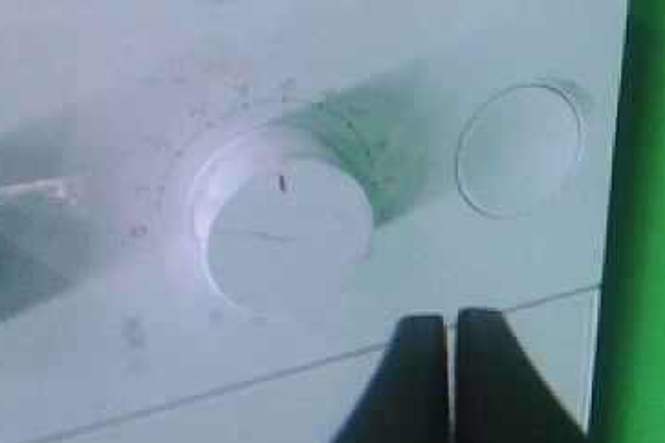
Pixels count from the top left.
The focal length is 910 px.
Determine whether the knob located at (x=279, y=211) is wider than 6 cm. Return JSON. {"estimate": false}
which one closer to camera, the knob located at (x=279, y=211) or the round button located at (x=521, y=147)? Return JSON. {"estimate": "knob"}
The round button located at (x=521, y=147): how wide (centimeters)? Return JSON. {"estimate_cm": 3.5}
